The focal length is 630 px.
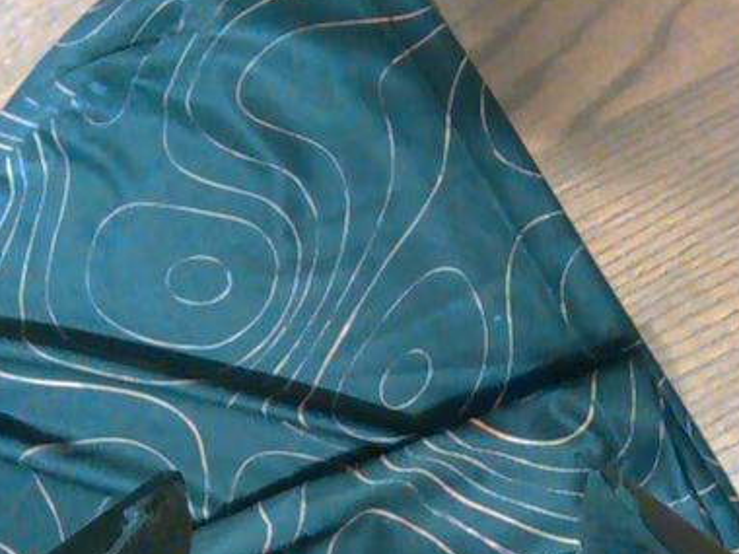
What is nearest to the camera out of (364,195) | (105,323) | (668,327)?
(668,327)

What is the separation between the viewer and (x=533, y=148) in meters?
0.23

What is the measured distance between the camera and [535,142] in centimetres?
23.1

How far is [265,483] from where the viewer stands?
251mm

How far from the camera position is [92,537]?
72 millimetres

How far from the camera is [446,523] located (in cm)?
23.0

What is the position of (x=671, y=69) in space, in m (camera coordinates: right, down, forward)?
(0.107, -0.073, 0.220)

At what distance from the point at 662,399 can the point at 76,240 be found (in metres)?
0.24

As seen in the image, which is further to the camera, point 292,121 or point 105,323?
point 105,323

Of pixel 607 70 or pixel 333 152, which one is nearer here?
pixel 607 70

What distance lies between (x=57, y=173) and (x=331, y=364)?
5.87 inches

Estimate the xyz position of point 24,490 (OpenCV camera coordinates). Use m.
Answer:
(-0.154, 0.096, 0.281)

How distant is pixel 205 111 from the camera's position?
262 millimetres

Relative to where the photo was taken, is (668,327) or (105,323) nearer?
(668,327)

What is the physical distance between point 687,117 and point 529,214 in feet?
0.21

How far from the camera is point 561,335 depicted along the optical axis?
0.23m

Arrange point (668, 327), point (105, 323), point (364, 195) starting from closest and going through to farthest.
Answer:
1. point (668, 327)
2. point (364, 195)
3. point (105, 323)

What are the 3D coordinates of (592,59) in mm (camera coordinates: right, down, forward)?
(81, -79, 227)

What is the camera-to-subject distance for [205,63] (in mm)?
260

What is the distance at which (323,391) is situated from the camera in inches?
9.72

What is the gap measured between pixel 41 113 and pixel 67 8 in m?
0.05

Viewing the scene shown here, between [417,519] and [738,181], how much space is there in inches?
6.52

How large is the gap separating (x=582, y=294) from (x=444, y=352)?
0.178ft
